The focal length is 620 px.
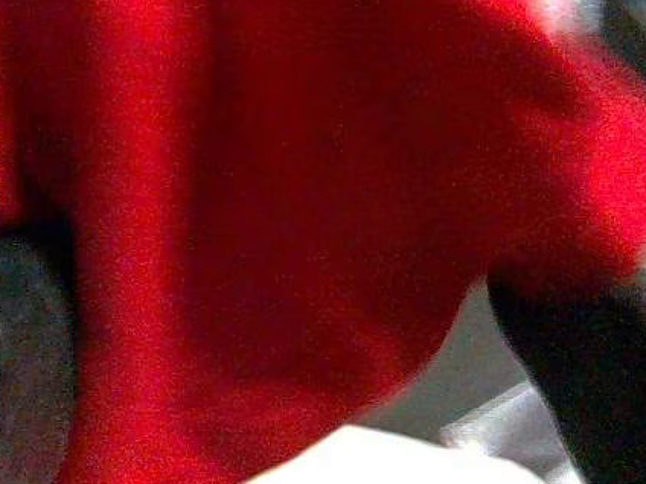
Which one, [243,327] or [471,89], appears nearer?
[471,89]

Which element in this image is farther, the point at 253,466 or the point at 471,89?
the point at 253,466

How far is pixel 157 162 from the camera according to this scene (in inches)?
2.95

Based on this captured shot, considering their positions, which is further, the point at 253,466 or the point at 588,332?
the point at 253,466

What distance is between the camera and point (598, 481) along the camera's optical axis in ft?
0.270

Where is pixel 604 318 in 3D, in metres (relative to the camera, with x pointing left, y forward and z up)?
(-0.033, 0.078, -0.009)

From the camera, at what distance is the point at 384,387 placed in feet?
0.323

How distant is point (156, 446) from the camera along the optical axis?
91 mm

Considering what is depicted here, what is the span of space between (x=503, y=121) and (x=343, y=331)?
1.53 inches

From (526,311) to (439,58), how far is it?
1.58 inches

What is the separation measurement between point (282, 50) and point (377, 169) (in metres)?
0.019

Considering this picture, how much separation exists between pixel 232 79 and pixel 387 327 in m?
0.042

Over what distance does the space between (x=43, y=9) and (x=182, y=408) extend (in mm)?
60

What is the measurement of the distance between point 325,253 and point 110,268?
0.029 metres

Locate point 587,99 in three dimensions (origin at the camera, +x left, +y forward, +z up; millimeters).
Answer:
(-28, 68, 15)

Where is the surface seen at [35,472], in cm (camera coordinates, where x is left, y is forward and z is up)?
(3.5, 7.2, -2.8)

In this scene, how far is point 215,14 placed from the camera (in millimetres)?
75

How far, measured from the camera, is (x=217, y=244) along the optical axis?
0.282 feet

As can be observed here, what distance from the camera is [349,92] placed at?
0.251 ft

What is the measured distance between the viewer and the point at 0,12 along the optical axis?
67 mm

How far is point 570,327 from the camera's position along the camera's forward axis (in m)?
0.084
